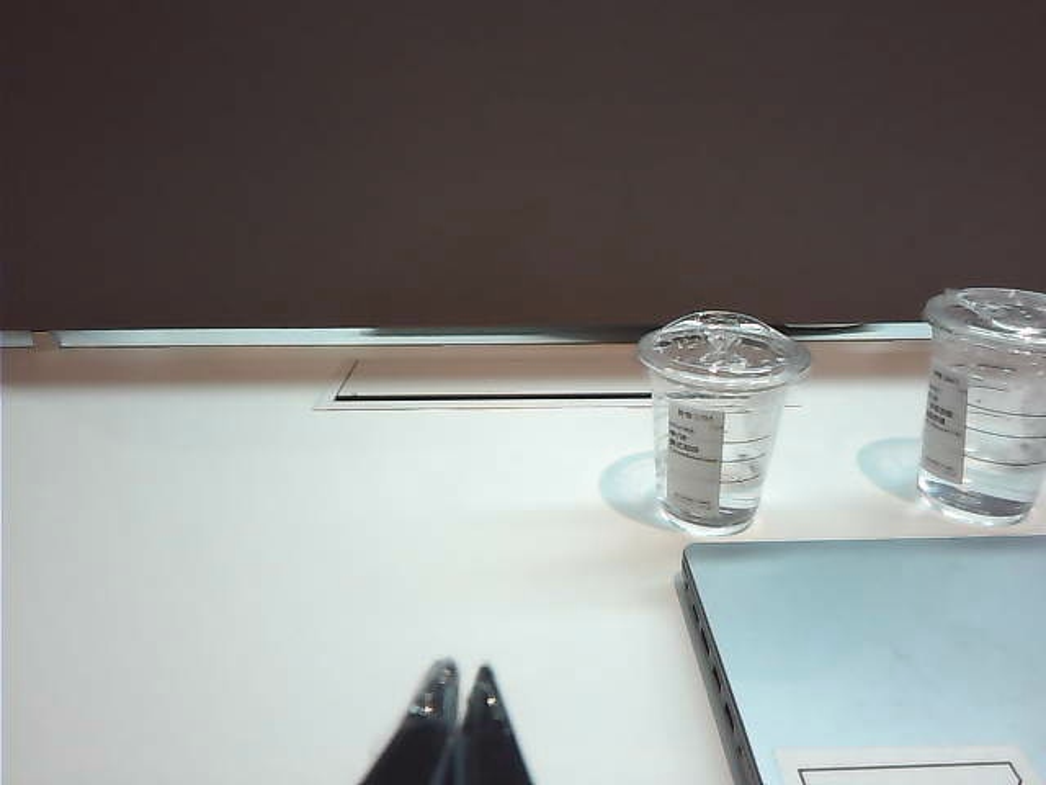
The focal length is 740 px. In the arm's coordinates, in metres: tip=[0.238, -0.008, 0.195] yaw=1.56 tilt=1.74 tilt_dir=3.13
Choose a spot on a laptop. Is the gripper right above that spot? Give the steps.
Laptop: pixel (891, 656)
Going straight down, the gripper lands: below the picture
Offset right in the picture ≈ 0.157 m
Offset up in the picture ≈ 0.193 m
Picture right, in the arm's axes = (cos(yaw), sin(yaw)) = (cos(1.56), sin(1.56)) = (0.011, 1.000)
Picture up, in the arm's axes = (-sin(yaw), cos(yaw)) = (-1.000, 0.011)
Move = offset right × picture right + offset up × picture up = 0.157 × (0.011, 1.000) + 0.193 × (-1.000, 0.011) = (-0.191, 0.159) m
New position = tip + move = (0.238, -0.008) + (-0.191, 0.159) = (0.047, 0.151) m
Distance to move = √((-0.191)² + 0.159²) = 0.249 m
Lined up (within 0.02 m)? 0.249 ≥ 0.02, so no
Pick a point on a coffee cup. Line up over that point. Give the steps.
Coffee cup: pixel (719, 422)
Going straight down, the gripper lands: below the picture
Offset right in the picture ≈ 0.102 m
Offset up in the picture ≈ 0.294 m
Picture right, in the arm's axes = (cos(yaw), sin(yaw)) = (cos(1.56), sin(1.56)) = (0.011, 1.000)
Picture up, in the arm's axes = (-sin(yaw), cos(yaw)) = (-1.000, 0.011)
Move = offset right × picture right + offset up × picture up = 0.102 × (0.011, 1.000) + 0.294 × (-1.000, 0.011) = (-0.293, 0.105) m
New position = tip + move = (0.238, -0.008) + (-0.293, 0.105) = (-0.055, 0.097) m
Distance to move = √((-0.293)² + 0.105²) = 0.311 m
Already lined up (within 0.02 m)? 0.311 ≥ 0.02, so no
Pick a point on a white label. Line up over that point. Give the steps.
White label: pixel (698, 457)
Going straight down, the gripper lands: below the picture
Offset right in the picture ≈ 0.093 m
Offset up in the picture ≈ 0.300 m
Picture right, in the arm's axes = (cos(yaw), sin(yaw)) = (cos(1.56), sin(1.56)) = (0.011, 1.000)
Picture up, in the arm's axes = (-sin(yaw), cos(yaw)) = (-1.000, 0.011)
Move = offset right × picture right + offset up × picture up = 0.093 × (0.011, 1.000) + 0.300 × (-1.000, 0.011) = (-0.299, 0.096) m
New position = tip + move = (0.238, -0.008) + (-0.299, 0.096) = (-0.061, 0.088) m
Distance to move = √((-0.299)² + 0.096²) = 0.314 m
Already lined up (within 0.02 m)? 0.314 ≥ 0.02, so no
